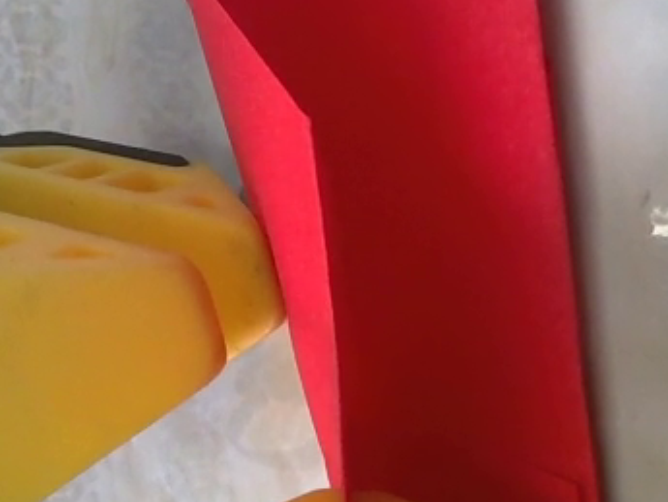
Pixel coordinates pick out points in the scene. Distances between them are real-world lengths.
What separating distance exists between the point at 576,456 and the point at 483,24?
4.5 centimetres

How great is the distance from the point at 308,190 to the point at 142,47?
0.10m

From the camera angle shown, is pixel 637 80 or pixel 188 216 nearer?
pixel 637 80

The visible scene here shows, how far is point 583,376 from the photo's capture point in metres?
0.07

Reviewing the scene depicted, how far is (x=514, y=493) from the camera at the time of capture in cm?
8.1

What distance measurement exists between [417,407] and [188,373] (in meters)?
0.03

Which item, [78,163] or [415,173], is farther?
[78,163]

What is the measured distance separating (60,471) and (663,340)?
59 mm

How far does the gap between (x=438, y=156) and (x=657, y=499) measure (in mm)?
41

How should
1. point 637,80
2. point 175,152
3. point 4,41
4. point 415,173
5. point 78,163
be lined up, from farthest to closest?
point 4,41, point 175,152, point 78,163, point 415,173, point 637,80

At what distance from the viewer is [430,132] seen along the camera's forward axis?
86 millimetres

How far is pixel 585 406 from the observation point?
0.237 ft

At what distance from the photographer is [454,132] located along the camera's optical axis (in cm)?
8.3

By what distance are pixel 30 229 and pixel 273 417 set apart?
6.0 centimetres

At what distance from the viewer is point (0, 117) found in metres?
0.39

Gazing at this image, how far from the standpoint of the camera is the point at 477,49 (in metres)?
0.08

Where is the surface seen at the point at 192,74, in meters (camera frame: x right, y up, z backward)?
(-0.029, 0.036, -0.157)

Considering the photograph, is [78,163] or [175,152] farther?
[175,152]

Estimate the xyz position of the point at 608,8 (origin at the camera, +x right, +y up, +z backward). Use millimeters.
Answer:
(25, 22, -68)

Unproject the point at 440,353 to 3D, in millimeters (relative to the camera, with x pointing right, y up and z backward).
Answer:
(12, -12, -88)

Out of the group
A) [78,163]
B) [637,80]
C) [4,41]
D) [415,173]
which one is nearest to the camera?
[637,80]

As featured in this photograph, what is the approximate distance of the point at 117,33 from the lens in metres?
0.20

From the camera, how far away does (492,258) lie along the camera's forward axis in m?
0.08
